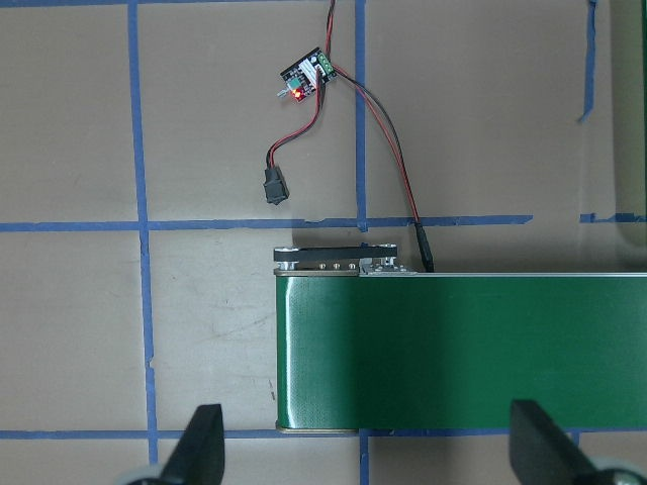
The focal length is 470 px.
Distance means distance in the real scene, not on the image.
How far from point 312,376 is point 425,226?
7.84 inches

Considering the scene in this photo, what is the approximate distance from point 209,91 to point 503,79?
0.313 meters

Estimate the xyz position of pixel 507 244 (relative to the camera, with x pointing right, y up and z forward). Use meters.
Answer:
(0.199, 0.000, 0.513)

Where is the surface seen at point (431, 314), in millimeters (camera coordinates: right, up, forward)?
(99, -67, 443)

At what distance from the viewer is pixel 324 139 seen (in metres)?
0.504

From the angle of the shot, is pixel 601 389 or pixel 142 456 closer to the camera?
pixel 601 389

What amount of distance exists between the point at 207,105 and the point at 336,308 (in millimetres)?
257

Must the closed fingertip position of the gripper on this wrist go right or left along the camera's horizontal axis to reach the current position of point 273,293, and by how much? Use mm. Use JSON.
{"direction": "left", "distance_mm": 71}

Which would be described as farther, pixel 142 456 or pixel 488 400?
pixel 142 456

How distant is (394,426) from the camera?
1.476ft

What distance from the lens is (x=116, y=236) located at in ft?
1.691

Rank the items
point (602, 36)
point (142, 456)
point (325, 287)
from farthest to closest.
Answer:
1. point (142, 456)
2. point (602, 36)
3. point (325, 287)

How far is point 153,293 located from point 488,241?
374 mm

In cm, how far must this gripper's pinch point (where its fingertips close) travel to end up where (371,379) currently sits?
29.8

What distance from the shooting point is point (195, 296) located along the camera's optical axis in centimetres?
52.1

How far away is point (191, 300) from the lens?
1.710ft

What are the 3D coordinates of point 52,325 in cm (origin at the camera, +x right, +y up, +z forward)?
(-30.7, -9.1, 52.5)

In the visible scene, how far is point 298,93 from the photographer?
493 millimetres

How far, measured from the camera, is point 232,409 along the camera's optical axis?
0.531m

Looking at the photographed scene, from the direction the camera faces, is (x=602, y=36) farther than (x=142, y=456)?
No

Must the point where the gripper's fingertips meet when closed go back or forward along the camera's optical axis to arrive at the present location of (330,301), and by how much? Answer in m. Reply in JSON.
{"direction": "forward", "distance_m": 0.282}

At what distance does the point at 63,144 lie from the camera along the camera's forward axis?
0.507 m

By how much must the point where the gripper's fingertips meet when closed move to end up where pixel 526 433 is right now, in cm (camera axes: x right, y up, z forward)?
(4.4, 0.4, -2.7)

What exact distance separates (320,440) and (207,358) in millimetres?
159

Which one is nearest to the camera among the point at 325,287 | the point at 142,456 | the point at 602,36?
the point at 325,287

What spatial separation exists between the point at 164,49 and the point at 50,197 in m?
0.204

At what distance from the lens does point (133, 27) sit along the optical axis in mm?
495
